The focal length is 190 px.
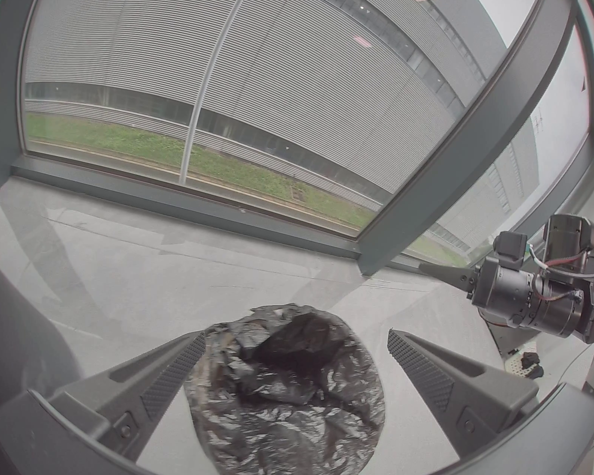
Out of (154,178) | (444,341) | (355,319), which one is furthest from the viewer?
(444,341)

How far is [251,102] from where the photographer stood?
41.6cm

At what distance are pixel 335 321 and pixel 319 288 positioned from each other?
1.207 ft

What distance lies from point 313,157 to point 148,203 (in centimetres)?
50.2

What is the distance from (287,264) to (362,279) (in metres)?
0.346

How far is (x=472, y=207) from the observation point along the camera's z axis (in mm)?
879

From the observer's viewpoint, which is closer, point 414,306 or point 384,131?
point 384,131

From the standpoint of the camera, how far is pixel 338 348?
27.0cm

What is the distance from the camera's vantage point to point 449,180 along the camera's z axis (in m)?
0.517

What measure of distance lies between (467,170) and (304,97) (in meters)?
0.534

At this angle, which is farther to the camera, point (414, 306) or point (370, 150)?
point (414, 306)

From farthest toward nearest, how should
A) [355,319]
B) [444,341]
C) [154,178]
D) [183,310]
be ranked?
1. [444,341]
2. [355,319]
3. [154,178]
4. [183,310]

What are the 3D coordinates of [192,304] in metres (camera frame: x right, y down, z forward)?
(-0.239, 0.153, 0.398)

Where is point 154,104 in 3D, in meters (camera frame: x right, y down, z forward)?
(-0.360, -0.337, 0.358)

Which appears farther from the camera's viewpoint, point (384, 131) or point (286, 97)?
point (384, 131)

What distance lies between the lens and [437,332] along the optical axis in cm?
79.0

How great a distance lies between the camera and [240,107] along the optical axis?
0.420 m

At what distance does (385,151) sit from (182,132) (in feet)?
1.999

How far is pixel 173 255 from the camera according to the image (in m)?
0.448

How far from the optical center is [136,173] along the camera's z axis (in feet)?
1.547

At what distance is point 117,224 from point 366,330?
826 millimetres

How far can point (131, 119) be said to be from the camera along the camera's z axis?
363 millimetres

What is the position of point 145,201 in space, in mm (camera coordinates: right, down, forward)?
(-431, -102, 461)
